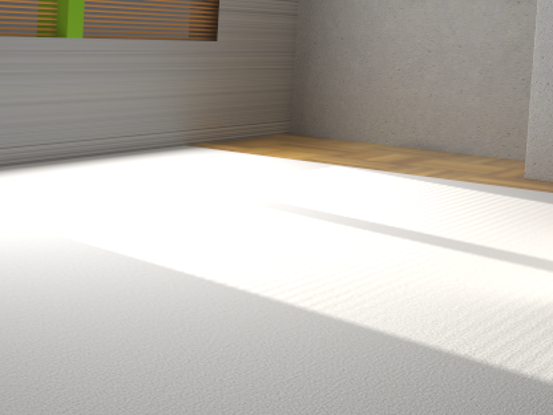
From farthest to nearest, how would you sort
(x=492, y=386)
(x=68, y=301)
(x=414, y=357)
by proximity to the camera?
(x=68, y=301) → (x=414, y=357) → (x=492, y=386)

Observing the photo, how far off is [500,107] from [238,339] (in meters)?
5.09

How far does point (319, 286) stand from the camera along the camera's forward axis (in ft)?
12.3

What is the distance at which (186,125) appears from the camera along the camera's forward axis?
7401 mm

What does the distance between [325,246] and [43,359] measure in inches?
70.3

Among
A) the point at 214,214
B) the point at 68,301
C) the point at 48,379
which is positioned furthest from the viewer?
the point at 214,214

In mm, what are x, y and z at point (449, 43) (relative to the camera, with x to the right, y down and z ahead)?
(1175, -1114, 7946)

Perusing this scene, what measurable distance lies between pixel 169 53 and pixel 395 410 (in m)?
4.79

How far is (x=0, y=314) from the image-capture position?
125 inches

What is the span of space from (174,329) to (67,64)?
343 centimetres

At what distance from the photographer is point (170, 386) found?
8.80 feet

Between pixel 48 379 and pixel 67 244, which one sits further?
pixel 67 244

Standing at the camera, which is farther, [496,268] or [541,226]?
[541,226]

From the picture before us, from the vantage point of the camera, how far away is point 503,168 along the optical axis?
7.29m

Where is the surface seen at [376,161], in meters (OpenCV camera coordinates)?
(0.61, -0.28, 7.22)

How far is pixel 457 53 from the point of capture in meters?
7.93

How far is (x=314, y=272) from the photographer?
397cm

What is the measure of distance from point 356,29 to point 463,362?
216 inches

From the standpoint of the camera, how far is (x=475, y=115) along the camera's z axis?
7920mm

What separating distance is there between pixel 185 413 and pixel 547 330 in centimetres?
131

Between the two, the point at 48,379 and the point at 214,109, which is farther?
the point at 214,109

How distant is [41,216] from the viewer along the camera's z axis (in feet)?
15.3

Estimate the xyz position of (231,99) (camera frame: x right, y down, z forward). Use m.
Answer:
(-0.30, -0.73, 7.84)
